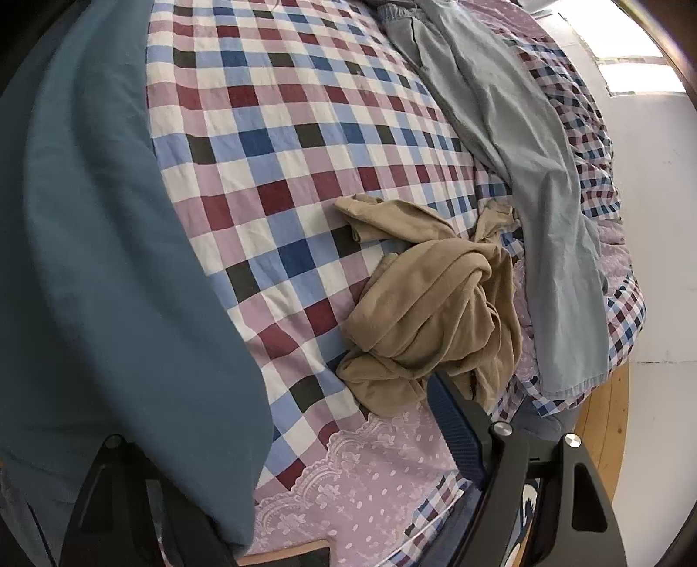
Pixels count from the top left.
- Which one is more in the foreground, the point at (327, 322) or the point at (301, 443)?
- the point at (301, 443)
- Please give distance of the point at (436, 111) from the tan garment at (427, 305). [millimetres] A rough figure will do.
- about 342 millimetres
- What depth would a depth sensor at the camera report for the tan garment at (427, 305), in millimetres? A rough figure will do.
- about 198 millimetres
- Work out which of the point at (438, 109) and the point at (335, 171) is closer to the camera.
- the point at (335, 171)
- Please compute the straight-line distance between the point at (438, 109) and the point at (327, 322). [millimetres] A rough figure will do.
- about 384 millimetres
